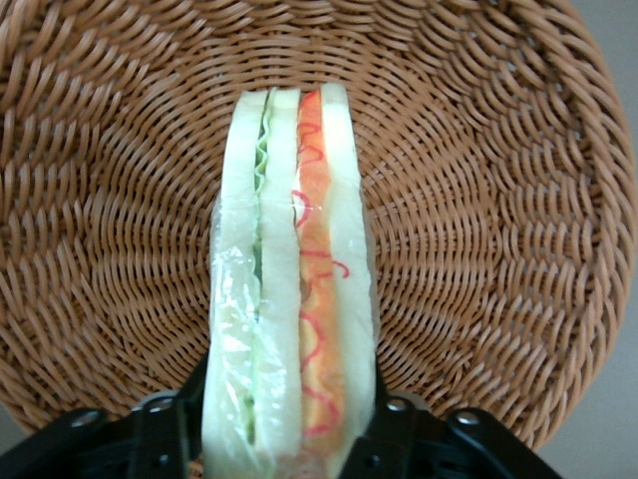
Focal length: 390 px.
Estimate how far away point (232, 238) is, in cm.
12.7
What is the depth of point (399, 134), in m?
0.192
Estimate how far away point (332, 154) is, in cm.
14.2
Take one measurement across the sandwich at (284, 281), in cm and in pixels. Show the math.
Real size: about 5.2 cm
Endpoints: (212, 278), (373, 285)
Size in the image = sqrt((373 - 212)^2 + (285 - 278)^2) = 161 px
